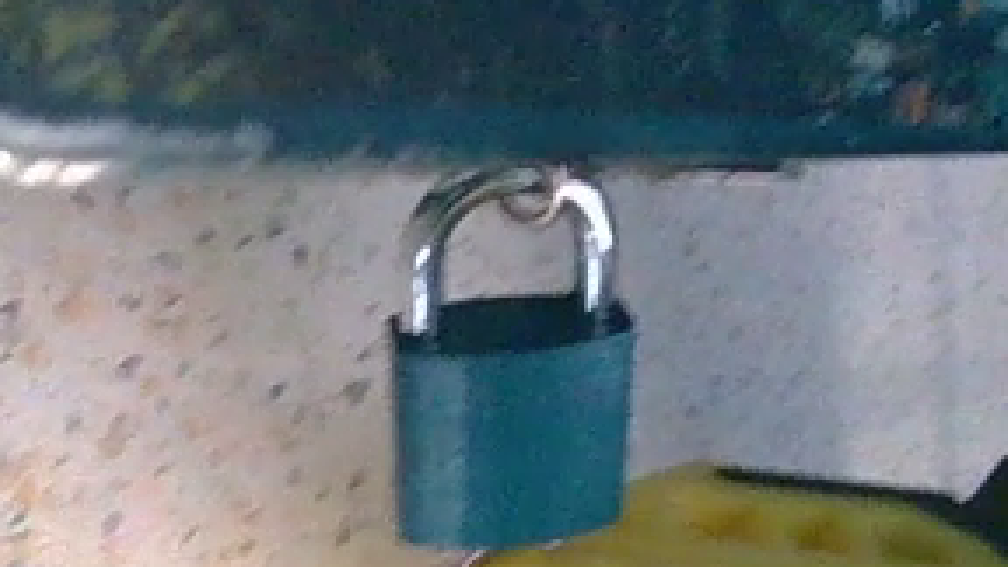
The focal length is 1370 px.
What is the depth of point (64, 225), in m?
0.140
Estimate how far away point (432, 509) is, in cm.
13.9
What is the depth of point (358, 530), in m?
0.180
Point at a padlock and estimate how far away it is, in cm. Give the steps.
Pixel: (509, 383)
Edges: (393, 358), (631, 358)
Apparent size = 631 − 393 = 238 px
Actual size ≈ 2.4 cm
Distance = focal length × actual size / apparent size = 1370 × 2.4 / 238 = 13.8 cm
